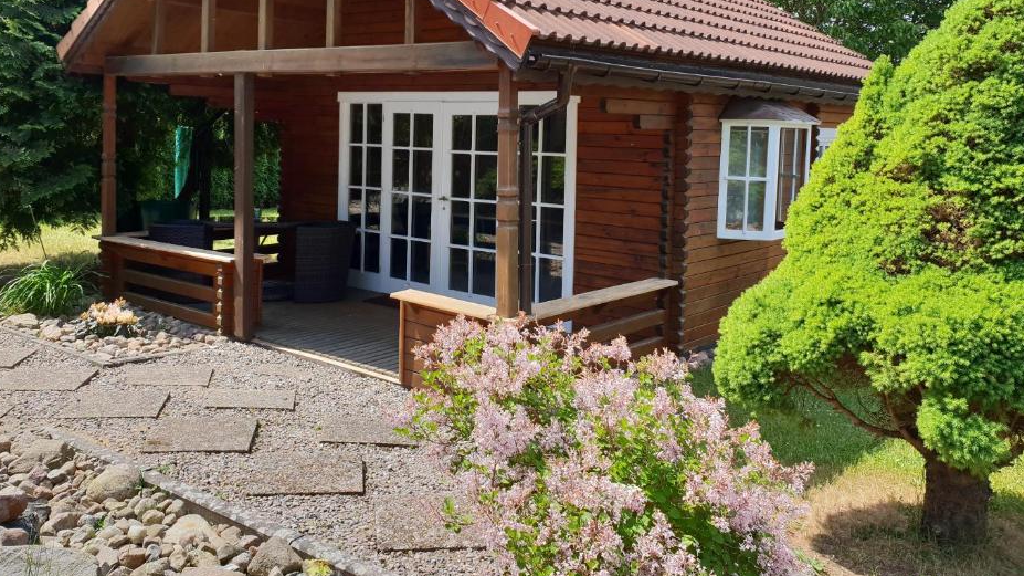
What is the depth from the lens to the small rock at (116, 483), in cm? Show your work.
Edges: (86, 487), (142, 481)
Physical size across the line of sight ≈ 27.4 cm
Apparent size = sqrt((142 - 86)^2 + (487 - 481)^2) = 56 px
Focal length ≈ 800 px
Distance = focal length * physical size / apparent size = 800 * 27.4 / 56 = 391.4 cm
